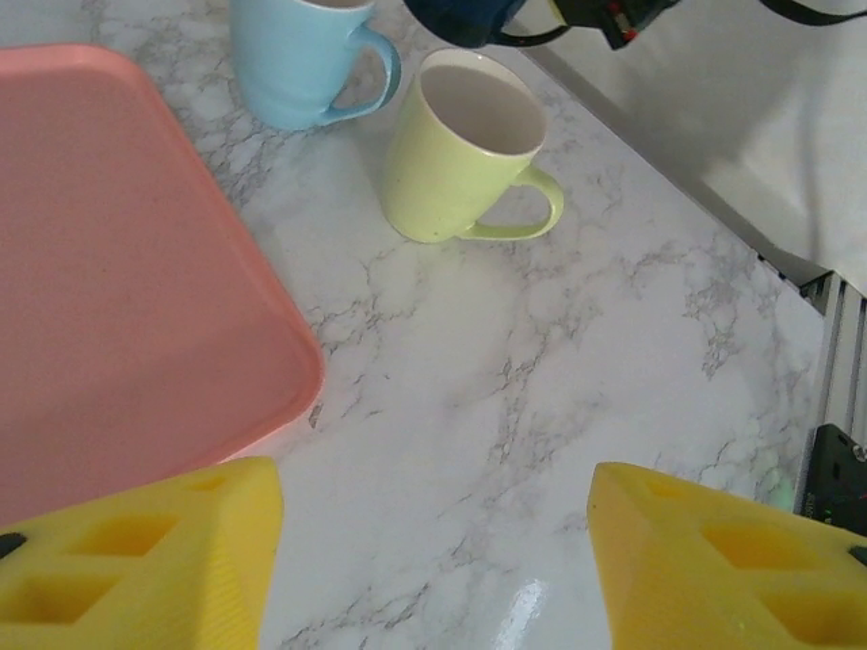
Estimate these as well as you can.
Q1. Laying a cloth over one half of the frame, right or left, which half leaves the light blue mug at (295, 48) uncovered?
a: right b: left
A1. a

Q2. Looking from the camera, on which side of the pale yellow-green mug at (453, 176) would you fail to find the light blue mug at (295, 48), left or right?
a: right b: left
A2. a

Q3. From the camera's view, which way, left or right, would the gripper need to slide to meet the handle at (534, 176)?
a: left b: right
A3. b

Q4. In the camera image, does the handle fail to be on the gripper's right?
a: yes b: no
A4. b

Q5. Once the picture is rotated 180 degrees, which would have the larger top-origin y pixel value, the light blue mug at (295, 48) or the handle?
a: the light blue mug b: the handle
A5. a

